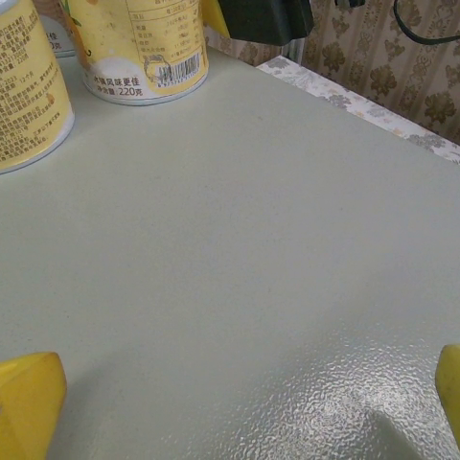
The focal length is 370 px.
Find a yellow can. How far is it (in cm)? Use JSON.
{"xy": [140, 48], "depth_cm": 18.0}
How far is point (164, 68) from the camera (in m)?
0.192
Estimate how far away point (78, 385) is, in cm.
11.1
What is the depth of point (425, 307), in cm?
13.0
